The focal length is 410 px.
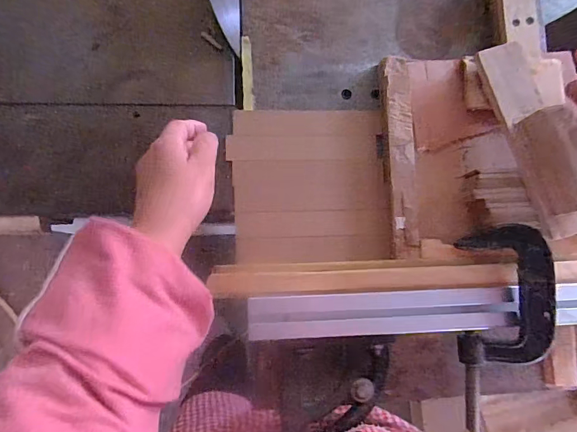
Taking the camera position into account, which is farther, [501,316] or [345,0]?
[345,0]

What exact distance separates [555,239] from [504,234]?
49 mm

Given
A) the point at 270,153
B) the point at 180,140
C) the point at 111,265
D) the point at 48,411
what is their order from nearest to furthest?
the point at 48,411 → the point at 111,265 → the point at 180,140 → the point at 270,153

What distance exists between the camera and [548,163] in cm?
39.7

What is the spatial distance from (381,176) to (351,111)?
8.1 cm

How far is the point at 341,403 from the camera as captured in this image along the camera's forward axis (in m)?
0.414

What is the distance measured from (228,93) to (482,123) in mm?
275

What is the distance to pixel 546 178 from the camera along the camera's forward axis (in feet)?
1.313

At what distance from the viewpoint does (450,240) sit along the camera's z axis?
0.421 metres

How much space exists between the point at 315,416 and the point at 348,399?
0.037 metres

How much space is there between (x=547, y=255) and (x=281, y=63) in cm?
33.3

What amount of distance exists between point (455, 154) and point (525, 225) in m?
0.102

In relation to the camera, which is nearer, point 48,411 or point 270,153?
point 48,411

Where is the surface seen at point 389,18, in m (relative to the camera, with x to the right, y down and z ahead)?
(0.116, -0.226, 0.472)

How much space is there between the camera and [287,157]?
44.8cm

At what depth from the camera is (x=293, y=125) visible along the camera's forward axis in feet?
1.488

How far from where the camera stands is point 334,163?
0.453 m

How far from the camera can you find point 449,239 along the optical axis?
1.382 ft

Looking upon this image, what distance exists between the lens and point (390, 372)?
16.84 inches

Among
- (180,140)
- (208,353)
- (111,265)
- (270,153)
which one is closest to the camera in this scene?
(111,265)

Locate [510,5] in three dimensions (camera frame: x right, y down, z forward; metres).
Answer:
(0.244, -0.231, 0.452)

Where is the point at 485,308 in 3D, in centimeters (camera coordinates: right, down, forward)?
(19.8, 9.3, 41.4)

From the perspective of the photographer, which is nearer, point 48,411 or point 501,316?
point 48,411
